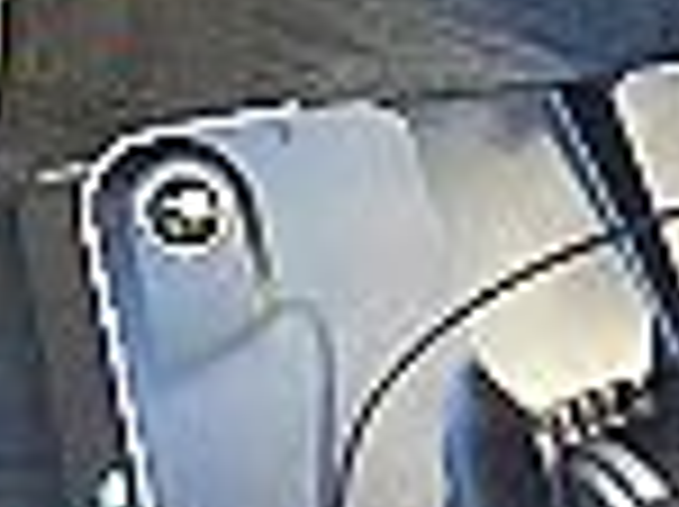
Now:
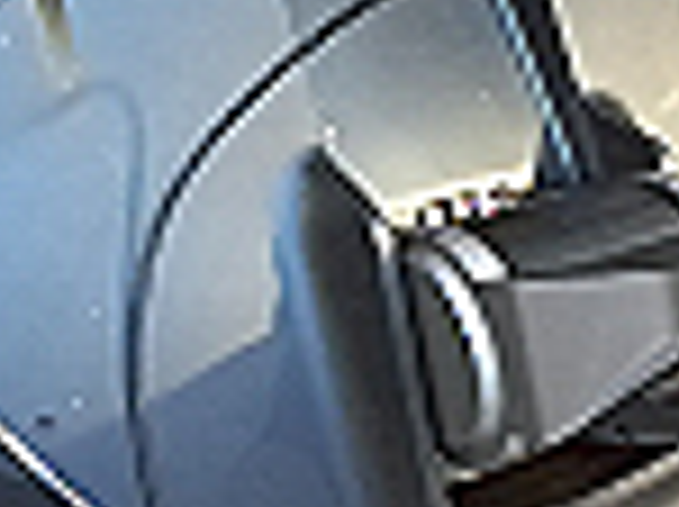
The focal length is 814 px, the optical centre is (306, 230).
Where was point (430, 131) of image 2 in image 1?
[558, 333]
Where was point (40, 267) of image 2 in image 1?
[255, 478]
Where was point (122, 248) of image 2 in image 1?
[318, 458]
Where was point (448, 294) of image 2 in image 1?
[611, 504]
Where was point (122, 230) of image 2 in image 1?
[319, 442]
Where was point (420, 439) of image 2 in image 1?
out of view
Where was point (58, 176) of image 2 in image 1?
[267, 395]
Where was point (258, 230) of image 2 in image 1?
[429, 437]
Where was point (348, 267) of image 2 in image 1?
[510, 471]
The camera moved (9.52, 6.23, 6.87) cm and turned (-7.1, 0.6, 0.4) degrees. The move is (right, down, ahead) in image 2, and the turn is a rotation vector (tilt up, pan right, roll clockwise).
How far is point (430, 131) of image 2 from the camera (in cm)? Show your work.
Same point in image 1: (558, 333)
Lens distortion: small
Without the rotation = (558, 333) rotated by (7.1, -0.6, -0.4) degrees = (547, 230)
Shift in x = 547 - 430 = 117 px
Pixels from centre = 547 - 306 = 241 px
Depth = (focal length · move right - pixels from centre · move ahead) / shift = (814 · 9.52 - 241 · 6.87) / 117 = (7749.28 - 1655.67) / 117 = 6093.61 / 117 = 52.1 cm
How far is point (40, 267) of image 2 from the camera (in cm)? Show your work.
Same point in image 1: (255, 478)
Lens distortion: small
Without the rotation = (255, 478) rotated by (7.1, -0.6, -0.4) degrees = (249, 372)
Shift in x = 249 - 40 = 209 px
Pixels from centre = 249 - 306 = -57 px
Depth = (focal length · move right - pixels from centre · move ahead) / shift = (814 · 9.52 - (-57) · 6.87) / 209 = (7749.28 - (-391.59)) / 209 = 8140.87 / 209 = 39.0 cm
